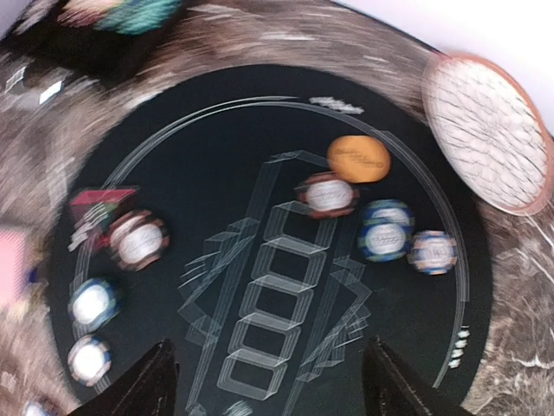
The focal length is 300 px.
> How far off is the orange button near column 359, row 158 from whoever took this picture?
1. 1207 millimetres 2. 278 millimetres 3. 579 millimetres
2
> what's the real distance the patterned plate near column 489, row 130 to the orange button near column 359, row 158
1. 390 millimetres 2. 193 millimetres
2
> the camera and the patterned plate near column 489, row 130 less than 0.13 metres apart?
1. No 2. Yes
1
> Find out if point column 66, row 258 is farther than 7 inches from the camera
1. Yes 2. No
1
